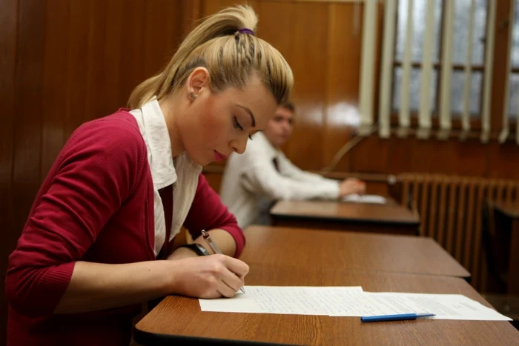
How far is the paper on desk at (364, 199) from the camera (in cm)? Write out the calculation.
Opposite edges: (342, 197), (386, 200)
Physical size: about 25.9 cm
Apparent size = sqrt((386 - 342)^2 + (200 - 197)^2) = 44 px
Focal length: about 590 px
Depth = focal length * physical size / apparent size = 590 * 25.9 / 44 = 347.3 cm
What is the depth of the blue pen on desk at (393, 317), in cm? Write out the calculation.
Opposite edges: (360, 320), (434, 314)
Physical size: about 12.7 cm
Apparent size = sqrt((434 - 360)^2 + (320 - 314)^2) = 74 px
Depth = focal length * physical size / apparent size = 590 * 12.7 / 74 = 101.3 cm
